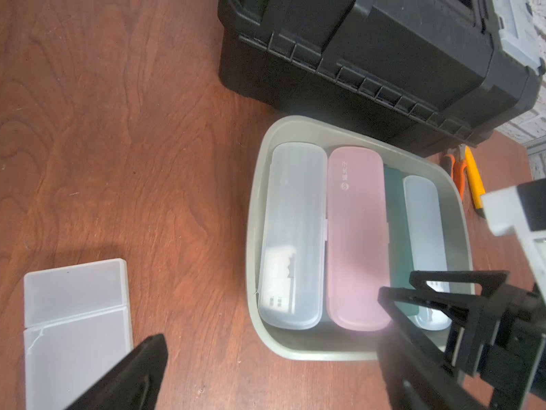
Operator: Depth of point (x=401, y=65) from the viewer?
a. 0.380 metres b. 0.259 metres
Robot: b.
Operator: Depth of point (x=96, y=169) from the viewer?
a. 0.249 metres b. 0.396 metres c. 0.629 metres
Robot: a.
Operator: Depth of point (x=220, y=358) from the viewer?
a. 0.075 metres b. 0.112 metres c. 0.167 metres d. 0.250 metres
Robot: d.
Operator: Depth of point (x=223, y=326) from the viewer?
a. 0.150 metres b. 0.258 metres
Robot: b.
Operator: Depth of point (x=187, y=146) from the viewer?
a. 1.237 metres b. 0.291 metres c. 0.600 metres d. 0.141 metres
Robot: b.
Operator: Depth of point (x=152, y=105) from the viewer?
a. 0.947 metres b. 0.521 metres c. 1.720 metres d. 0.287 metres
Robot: d.
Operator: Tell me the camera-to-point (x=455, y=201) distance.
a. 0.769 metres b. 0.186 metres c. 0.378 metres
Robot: c.
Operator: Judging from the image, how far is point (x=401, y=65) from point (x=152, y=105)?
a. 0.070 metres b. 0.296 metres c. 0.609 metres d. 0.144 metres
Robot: b.
